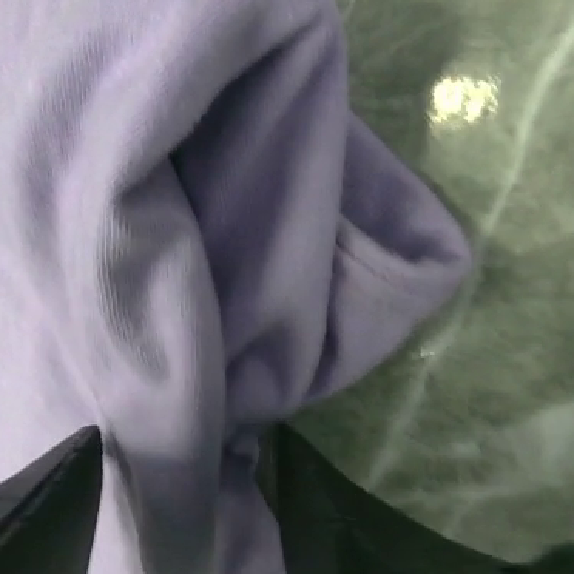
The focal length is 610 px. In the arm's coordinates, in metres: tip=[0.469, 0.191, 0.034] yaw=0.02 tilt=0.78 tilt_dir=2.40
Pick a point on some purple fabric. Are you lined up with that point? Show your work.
Purple fabric: pixel (27, 219)
Where the gripper would land if it went straight down: (186, 442)
Error right in the picture ≈ -0.028 m
Error up in the picture ≈ 0.055 m
Picture right, in the arm's axes = (cos(yaw), sin(yaw)) = (cos(0.02), sin(0.02)) = (1.000, 0.020)
Picture up, in the arm's axes = (-sin(yaw), cos(yaw)) = (-0.020, 1.000)
Move = error right × picture right + error up × picture up = -0.028 × (1.000, 0.020) + 0.055 × (-0.020, 1.000) = (-0.029, 0.054) m
Target = tip + move = (0.469, 0.191) + (-0.029, 0.054) = (0.440, 0.245) m
Length of the move = √((-0.029)² + 0.054²) = 0.061 m
Lined up (within 0.02 m)? 0.061 ≥ 0.02, so no
